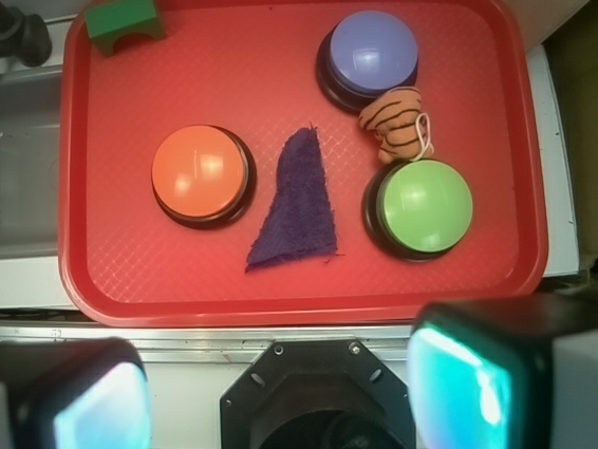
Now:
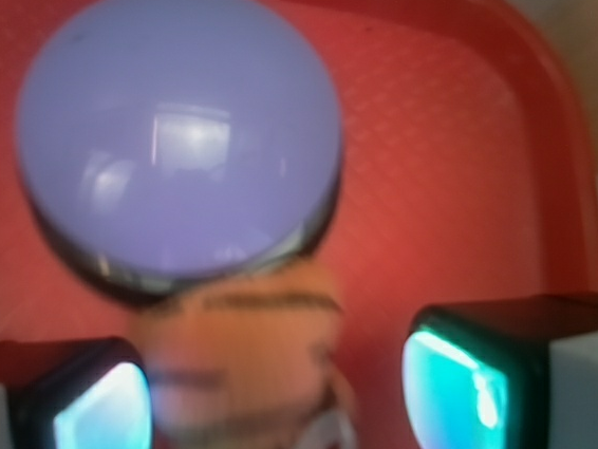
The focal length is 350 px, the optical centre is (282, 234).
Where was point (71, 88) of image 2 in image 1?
[346, 48]
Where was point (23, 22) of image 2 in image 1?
[290, 28]
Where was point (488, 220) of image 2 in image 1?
[478, 78]
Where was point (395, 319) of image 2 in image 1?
[442, 116]
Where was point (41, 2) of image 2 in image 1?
[294, 19]
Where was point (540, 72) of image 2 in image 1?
[497, 12]
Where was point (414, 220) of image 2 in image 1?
[446, 81]
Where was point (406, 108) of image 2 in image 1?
[439, 38]
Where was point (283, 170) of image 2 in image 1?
[403, 62]
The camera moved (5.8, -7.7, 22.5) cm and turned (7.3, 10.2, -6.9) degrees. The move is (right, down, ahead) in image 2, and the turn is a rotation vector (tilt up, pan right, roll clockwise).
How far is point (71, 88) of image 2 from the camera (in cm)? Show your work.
Match in image 1: (346, 48)
Lens distortion: too large to triangulate
Depth ≈ 6.7 cm
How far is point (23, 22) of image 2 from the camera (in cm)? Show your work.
Match in image 1: (290, 28)
Lens distortion: too large to triangulate
Depth ≈ 10.8 cm
